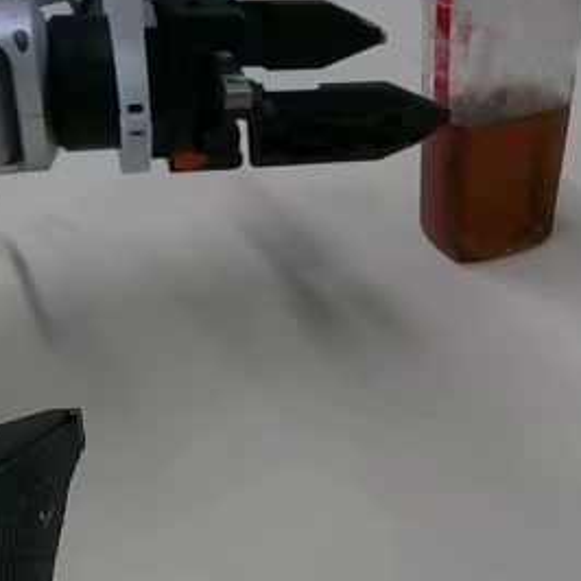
Question: In the real world, how wide is the drink at x=488, y=173?
A. 3.5 cm
B. 5.8 cm
Answer: B.

